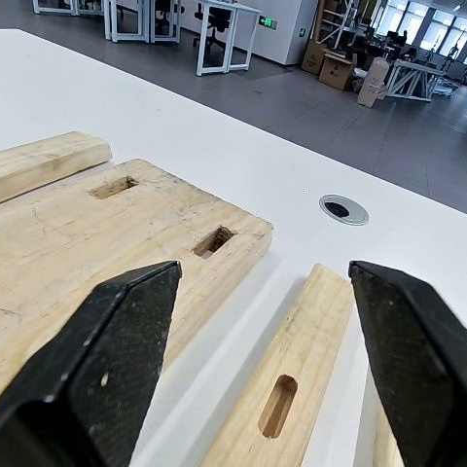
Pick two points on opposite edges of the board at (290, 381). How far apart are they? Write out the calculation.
True span ≈ 3.5 cm
Edges: (259, 364), (321, 399)
Span in pixels = sqrt((321 - 259)^2 + (399 - 364)^2) = 71 px
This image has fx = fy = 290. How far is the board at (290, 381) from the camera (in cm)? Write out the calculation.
Distance from the camera = focal length * true span / span in pixels = 290 * 3.5 / 71 = 14.3 cm
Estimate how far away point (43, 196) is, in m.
0.19
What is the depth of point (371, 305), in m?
0.09
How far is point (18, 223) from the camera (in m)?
0.17
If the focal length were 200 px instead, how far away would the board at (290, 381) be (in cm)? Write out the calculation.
Distance from the camera = focal length * true span / span in pixels = 200 * 3.5 / 71 = 9.9 cm
